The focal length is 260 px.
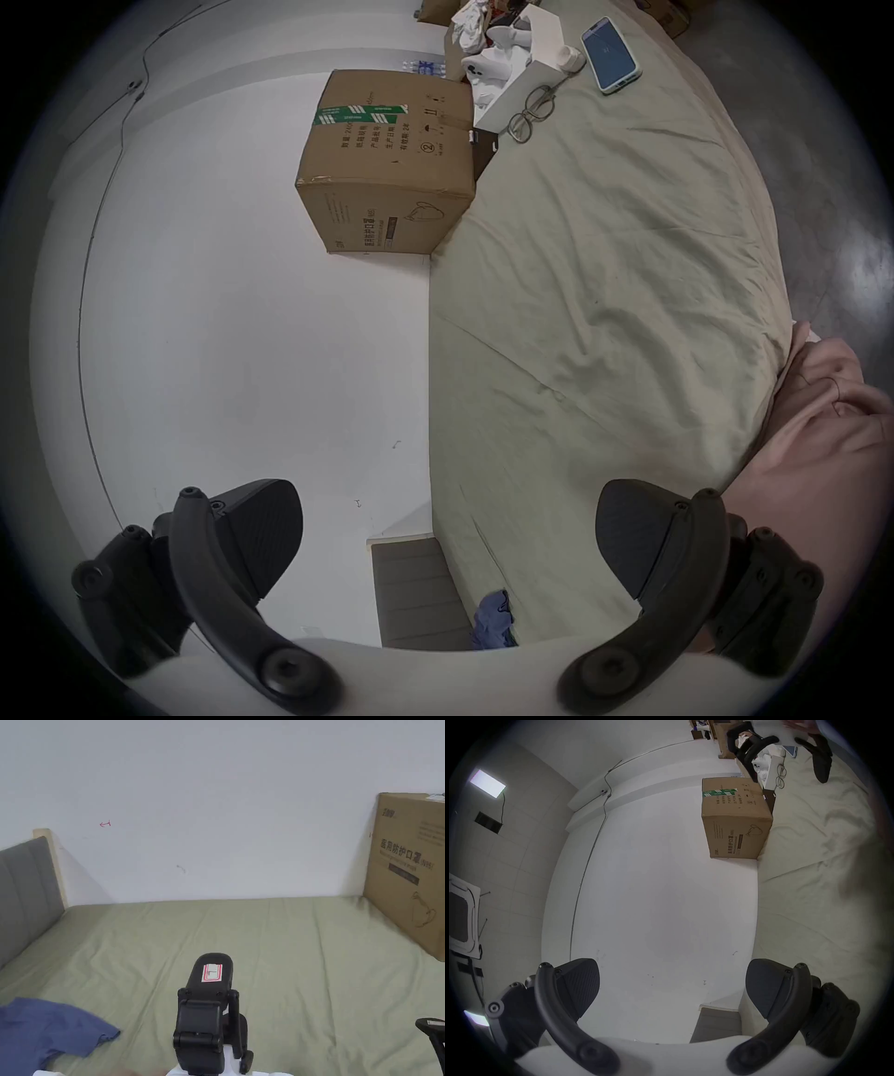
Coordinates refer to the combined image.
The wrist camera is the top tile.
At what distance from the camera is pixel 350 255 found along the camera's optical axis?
3.692 ft

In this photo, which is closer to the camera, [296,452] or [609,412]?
[609,412]

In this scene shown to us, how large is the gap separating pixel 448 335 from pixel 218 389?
1.162 metres

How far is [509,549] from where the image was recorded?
17.93 inches

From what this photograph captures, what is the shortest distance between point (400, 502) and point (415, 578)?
1.370 ft

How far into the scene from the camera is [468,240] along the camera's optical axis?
2.280 feet

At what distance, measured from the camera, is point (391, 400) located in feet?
4.000

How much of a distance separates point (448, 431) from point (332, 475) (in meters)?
0.706

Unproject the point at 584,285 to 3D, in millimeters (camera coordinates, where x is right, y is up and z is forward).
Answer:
(174, 91, 298)

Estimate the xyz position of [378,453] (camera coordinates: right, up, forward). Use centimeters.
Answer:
(-33.3, -46.5, 121.5)

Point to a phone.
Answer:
(612, 54)

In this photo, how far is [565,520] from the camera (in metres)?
0.310

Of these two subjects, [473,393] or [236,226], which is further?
[236,226]

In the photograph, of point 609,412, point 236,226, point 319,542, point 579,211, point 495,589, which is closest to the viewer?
point 609,412

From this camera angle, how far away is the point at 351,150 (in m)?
0.542

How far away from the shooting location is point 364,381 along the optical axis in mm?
1180

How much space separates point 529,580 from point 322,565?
57.01 inches

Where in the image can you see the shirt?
(492, 620)

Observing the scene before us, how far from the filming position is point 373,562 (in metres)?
1.031
